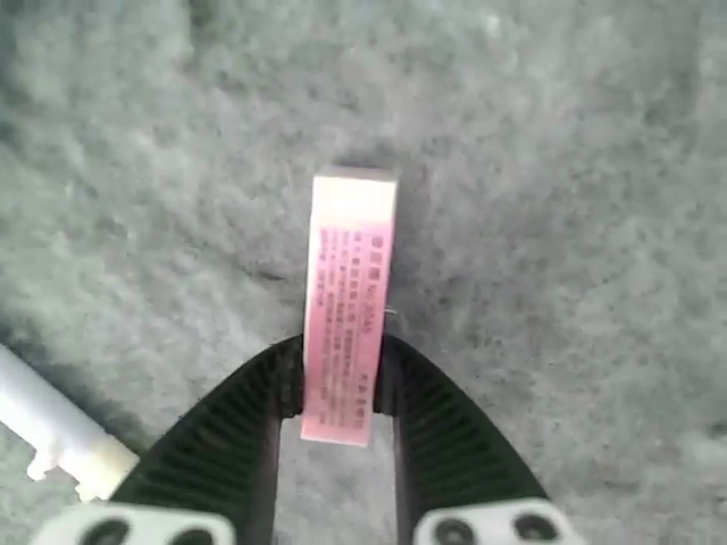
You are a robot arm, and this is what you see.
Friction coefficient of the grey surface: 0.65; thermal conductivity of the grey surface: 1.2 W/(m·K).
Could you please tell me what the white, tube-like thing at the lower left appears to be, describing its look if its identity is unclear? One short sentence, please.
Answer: It is a white cylindrical object with a cream-coloured end, though its exact identity is unclear.
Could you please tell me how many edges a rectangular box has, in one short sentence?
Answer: A rectangular box has 12 edges.
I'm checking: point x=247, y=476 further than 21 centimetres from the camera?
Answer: no
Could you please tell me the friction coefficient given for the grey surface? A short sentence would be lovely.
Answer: The friction coefficient given for the grey surface is 0.65.
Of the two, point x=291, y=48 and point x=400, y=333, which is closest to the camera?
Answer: point x=291, y=48
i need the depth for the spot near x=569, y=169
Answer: approximately 10.7 centimetres
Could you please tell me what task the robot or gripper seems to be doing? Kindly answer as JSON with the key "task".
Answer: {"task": "grasping or placing a small pink and white block"}
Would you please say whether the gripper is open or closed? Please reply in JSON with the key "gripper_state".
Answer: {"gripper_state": "closed around an object"}
